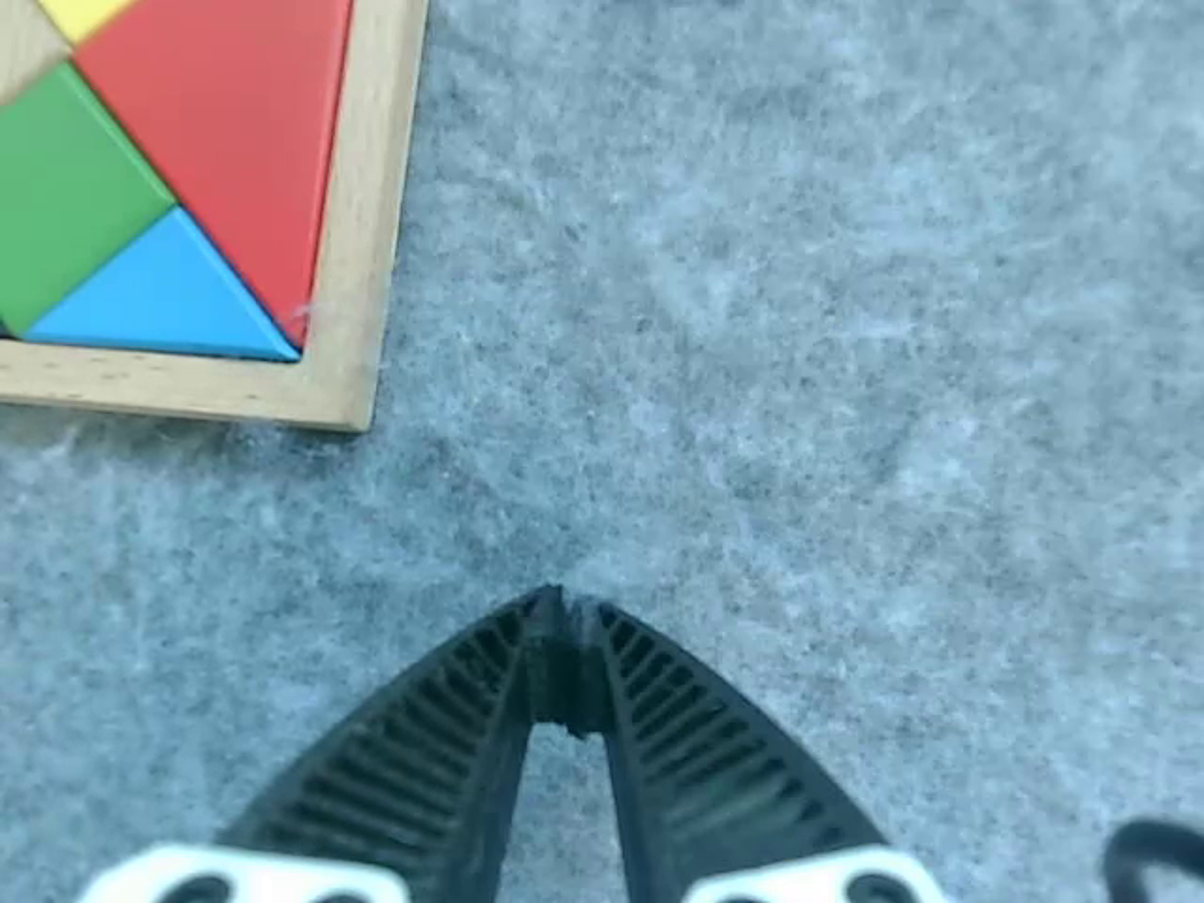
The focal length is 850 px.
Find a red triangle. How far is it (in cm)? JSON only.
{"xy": [236, 113], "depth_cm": 14.1}
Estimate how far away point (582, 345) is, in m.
0.141
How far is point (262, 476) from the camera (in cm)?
14.1
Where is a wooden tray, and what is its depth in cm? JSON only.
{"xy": [373, 189], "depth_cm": 13.9}
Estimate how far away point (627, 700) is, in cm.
10.1
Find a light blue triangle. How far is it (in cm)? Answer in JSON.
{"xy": [166, 303], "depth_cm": 13.7}
